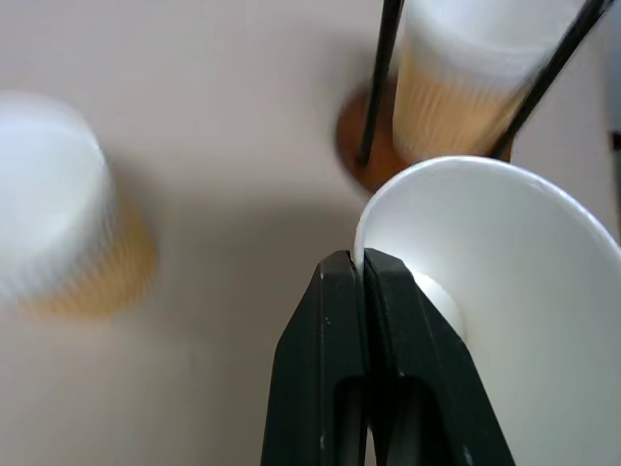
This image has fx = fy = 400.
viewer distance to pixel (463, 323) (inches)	6.2
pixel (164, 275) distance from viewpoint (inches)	8.7
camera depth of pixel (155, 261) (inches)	8.8
